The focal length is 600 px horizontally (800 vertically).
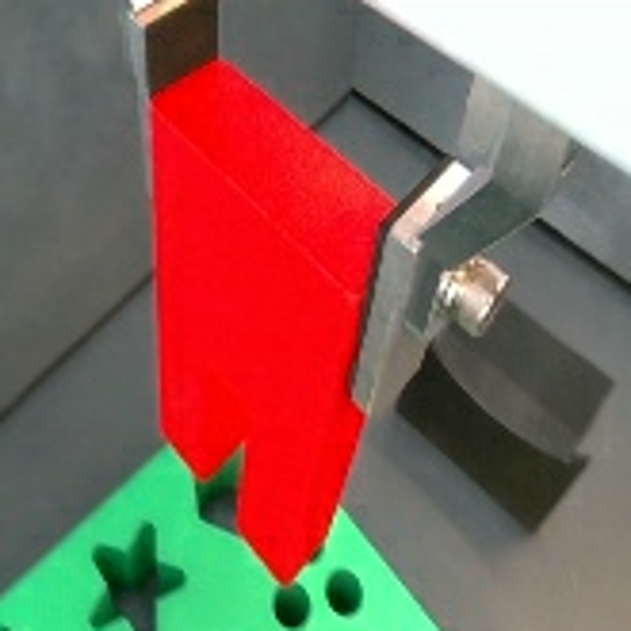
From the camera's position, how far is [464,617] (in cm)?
40.1

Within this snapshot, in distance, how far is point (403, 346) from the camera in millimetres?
127

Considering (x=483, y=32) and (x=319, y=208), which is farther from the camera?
(x=319, y=208)

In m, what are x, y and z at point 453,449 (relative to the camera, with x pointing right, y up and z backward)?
(0.101, -0.075, -0.455)

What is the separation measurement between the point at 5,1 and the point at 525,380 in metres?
0.449

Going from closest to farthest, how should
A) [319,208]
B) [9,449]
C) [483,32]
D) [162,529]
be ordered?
[483,32]
[319,208]
[162,529]
[9,449]

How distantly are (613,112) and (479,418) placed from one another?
0.370 meters

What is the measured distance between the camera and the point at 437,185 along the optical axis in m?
0.114

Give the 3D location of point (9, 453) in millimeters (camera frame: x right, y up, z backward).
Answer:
(-222, -74, -405)

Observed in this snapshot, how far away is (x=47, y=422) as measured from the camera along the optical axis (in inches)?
16.65

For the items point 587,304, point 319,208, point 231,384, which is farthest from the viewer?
point 587,304

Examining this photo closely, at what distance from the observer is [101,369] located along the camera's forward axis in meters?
0.453

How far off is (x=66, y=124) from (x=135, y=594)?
27.3 cm

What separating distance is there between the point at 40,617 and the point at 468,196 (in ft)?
1.000

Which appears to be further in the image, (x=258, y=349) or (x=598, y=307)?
(x=598, y=307)

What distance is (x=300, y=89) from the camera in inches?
24.23

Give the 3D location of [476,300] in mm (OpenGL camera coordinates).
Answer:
(28, 2, -110)

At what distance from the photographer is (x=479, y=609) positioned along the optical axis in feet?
1.330

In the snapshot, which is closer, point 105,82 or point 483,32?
point 483,32

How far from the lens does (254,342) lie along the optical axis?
15.2cm

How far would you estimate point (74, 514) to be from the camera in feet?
1.282

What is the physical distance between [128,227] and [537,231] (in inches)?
14.93

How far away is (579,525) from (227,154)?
1.312ft
